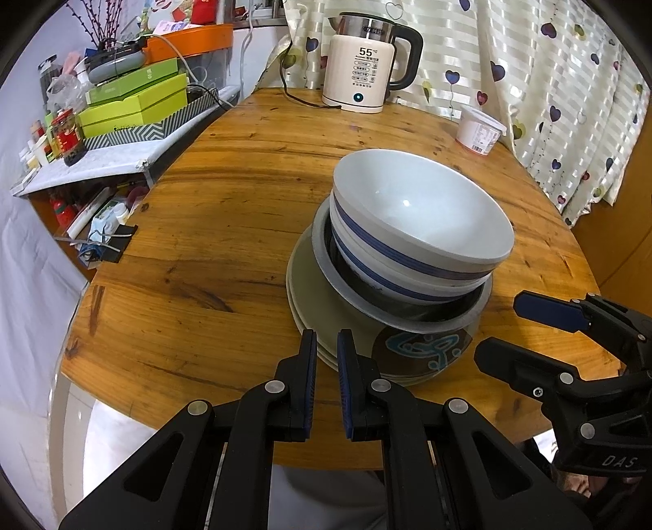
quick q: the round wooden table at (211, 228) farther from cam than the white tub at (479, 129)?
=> No
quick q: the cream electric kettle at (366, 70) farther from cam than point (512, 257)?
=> Yes
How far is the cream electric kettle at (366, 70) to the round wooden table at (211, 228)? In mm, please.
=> 444
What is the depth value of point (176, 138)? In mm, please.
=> 368
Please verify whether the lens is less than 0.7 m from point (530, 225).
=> Yes
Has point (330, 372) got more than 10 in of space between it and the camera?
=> No
